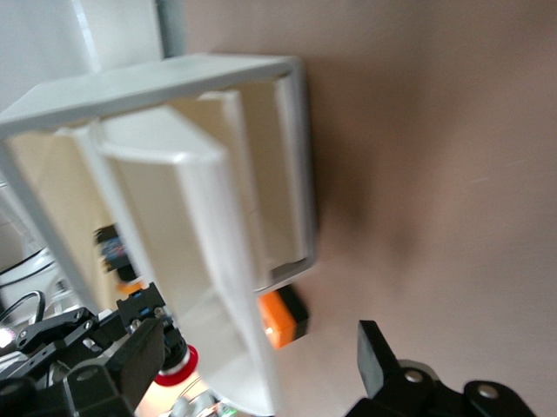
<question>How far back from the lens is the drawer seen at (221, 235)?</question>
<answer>About 9.7 inches from the camera.</answer>
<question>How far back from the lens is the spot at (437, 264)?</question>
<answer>About 10.9 inches from the camera.</answer>
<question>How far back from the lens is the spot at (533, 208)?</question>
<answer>About 7.8 inches from the camera.</answer>
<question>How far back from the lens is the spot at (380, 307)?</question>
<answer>About 14.7 inches from the camera.</answer>
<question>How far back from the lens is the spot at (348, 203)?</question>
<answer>About 14.4 inches from the camera.</answer>
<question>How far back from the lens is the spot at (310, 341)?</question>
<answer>About 24.2 inches from the camera.</answer>
